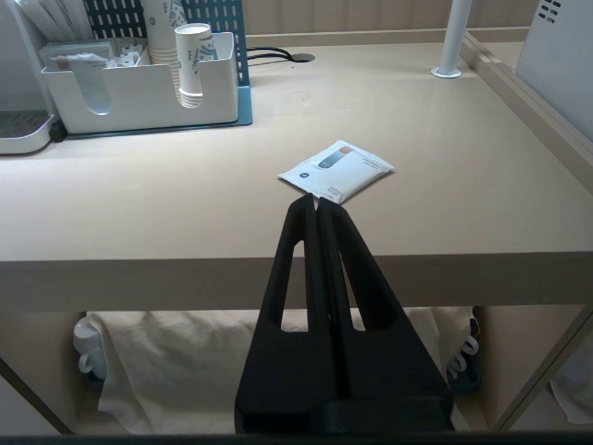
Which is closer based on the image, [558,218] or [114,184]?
[558,218]

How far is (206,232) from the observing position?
1.537 ft

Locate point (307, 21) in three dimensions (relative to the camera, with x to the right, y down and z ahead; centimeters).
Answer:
(2.4, -47.4, 95.4)

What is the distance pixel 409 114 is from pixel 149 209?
45.1cm

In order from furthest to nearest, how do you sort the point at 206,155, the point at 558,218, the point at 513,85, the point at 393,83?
the point at 393,83, the point at 513,85, the point at 206,155, the point at 558,218

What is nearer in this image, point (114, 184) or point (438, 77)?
point (114, 184)

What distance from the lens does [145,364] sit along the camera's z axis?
77.8 centimetres

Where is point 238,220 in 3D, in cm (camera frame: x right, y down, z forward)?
(-7.2, -0.2, 48.5)

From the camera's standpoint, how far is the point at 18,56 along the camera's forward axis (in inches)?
23.86

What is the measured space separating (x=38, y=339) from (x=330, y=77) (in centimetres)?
73.2

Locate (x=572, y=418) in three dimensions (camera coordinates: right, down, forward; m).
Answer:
(0.545, 0.388, 0.810)

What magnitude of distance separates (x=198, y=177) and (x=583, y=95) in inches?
21.86

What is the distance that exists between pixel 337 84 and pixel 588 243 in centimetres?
51.3

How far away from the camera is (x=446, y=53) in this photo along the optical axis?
2.616 feet

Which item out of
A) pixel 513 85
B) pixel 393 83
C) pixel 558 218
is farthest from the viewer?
pixel 393 83

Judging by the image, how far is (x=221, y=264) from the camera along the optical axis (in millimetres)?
442

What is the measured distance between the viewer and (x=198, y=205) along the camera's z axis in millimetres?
507

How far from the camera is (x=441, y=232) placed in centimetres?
46.5

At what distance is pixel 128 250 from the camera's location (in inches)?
17.66

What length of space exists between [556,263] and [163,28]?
2.053 ft

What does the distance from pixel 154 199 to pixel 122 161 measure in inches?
4.80

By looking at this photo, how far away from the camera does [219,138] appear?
0.64 metres

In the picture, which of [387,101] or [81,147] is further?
[387,101]
